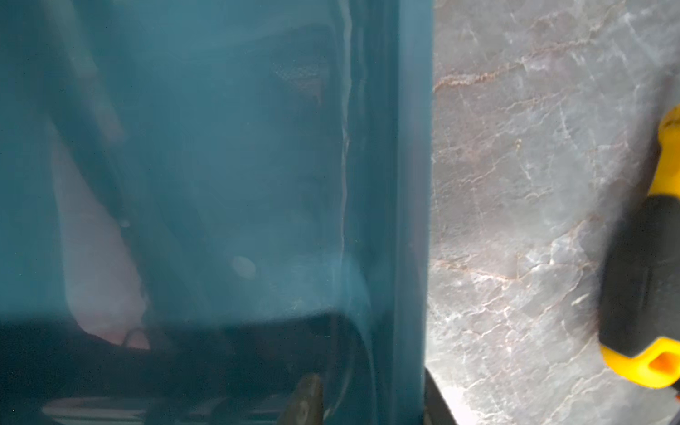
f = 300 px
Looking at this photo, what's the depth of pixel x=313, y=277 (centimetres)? 13.6 centimetres
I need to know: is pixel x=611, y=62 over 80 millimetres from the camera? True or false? True
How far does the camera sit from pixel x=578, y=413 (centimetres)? 13.6 centimetres
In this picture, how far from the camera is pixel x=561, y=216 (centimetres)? 13.2 centimetres
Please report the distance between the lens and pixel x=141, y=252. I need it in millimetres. 141 millimetres
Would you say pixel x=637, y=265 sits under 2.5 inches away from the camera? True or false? False
